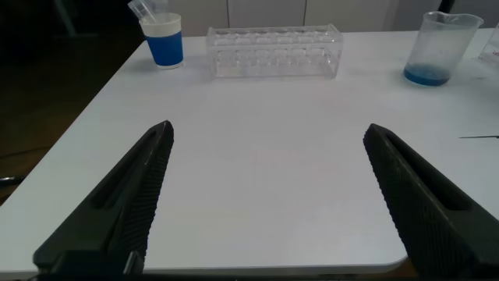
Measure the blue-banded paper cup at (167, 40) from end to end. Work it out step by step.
True span ≈ 10.5 cm
Opposite edges: (158, 15), (177, 66)
Span in pixels = √((177 − 158)² + (66 − 15)²) = 54 px
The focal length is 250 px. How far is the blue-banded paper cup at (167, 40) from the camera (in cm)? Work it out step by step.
Depth = focal length × true span ÷ span in pixels = 250 × 10.5 ÷ 54 = 48.6 cm
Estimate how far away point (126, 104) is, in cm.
42.0
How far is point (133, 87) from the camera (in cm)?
46.4
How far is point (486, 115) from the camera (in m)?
0.371
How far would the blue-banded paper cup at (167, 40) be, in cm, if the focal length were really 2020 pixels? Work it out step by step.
Depth = focal length × true span ÷ span in pixels = 2020 × 10.5 ÷ 54 = 392.8 cm
